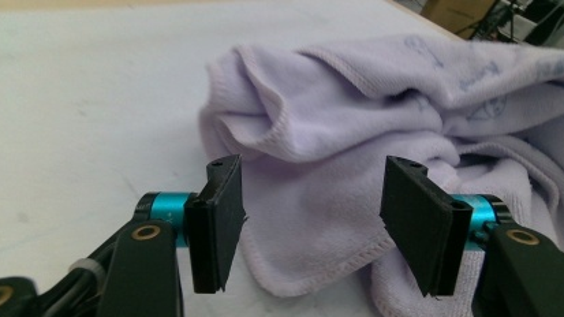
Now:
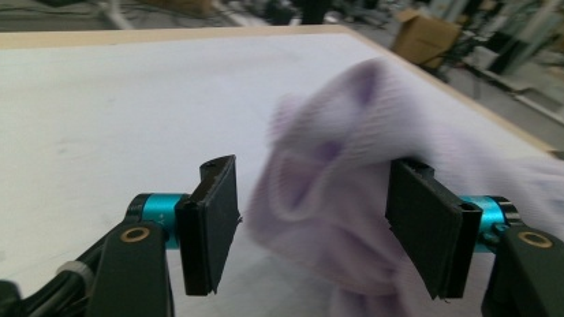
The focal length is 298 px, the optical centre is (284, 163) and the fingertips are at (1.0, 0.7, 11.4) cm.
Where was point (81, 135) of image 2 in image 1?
[101, 97]
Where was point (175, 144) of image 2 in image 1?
[197, 108]
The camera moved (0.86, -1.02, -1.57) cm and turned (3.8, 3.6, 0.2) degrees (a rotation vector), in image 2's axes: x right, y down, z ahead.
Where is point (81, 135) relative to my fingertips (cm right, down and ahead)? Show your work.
Match in image 1: (101, 97)
Lens distortion: small
Without the rotation = (101, 97) rotated by (-3.8, -3.6, -0.2) degrees = (76, 116)
Disparity in y = 116 − 135 = -19 px
Pixels from centre = 116 − 163 = -47 px
Depth = (focal length × move down − pixels from centre × move ahead) ÷ disparity = (298 × (-1.02) − (-47) × (-1.57)) ÷ (-19) = (-303.96 − 73.79) ÷ (-19) = -377.75 ÷ (-19) = 19.9 cm
Right of the camera = (x − centre x) × depth ÷ focal length = (81 − 284) × 19.9 ÷ 298 = -13.6 cm
Down from the camera = (y − centre y) × depth ÷ focal length = (135 − 163) × 19.9 ÷ 298 = -1.9 cm
Offset = (right, down, depth) − fingertips = (-13.6, -1.9, 19.9) − (1.0, 0.7, 11.4) = (-14.6, -2.6, 8.5) cm
Between the fingers? no
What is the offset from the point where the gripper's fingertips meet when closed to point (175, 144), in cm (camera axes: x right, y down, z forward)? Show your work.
Match in image 1: (197, 108)
Lens distortion: small
Without the rotation = (197, 108) rotated by (-3.8, -3.6, -0.2) degrees = (177, 128)
Disparity in y = 128 − 144 = -16 px
Pixels from centre = 128 − 163 = -35 px
Depth = (focal length × move down − pixels from centre × move ahead) ÷ disparity = (298 × (-1.02) − (-35) × (-1.57)) ÷ (-16) = (-303.96 − 54.95) ÷ (-16) = -358.91 ÷ (-16) = 22.4 cm
Right of the camera = (x − centre x) × depth ÷ focal length = (175 − 284) × 22.4 ÷ 298 = -8.2 cm
Down from the camera = (y − centre y) × depth ÷ focal length = (144 − 163) × 22.4 ÷ 298 = -1.4 cm
Offset = (right, down, depth) − fingertips = (-8.2, -1.4, 22.4) − (1.0, 0.7, 11.4) = (-9.2, -2.1, 11.0) cm
Between the fingers? no
